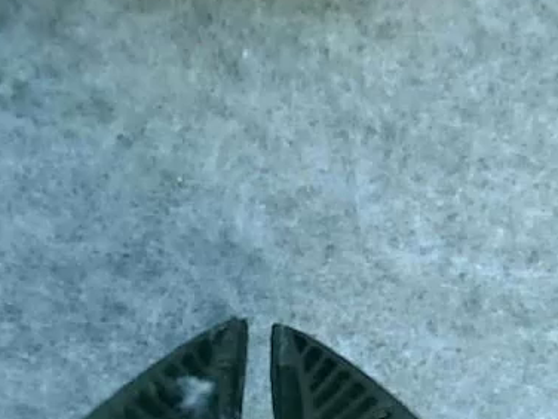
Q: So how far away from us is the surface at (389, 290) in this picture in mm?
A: 136 millimetres
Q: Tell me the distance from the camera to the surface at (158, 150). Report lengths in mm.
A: 135 millimetres
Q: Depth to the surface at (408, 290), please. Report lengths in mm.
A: 136 millimetres
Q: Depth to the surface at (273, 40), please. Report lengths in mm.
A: 139 millimetres
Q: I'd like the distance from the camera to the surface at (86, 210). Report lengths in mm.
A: 133 millimetres
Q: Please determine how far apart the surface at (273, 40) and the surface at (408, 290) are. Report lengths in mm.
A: 59 millimetres
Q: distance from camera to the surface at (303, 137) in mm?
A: 137 millimetres
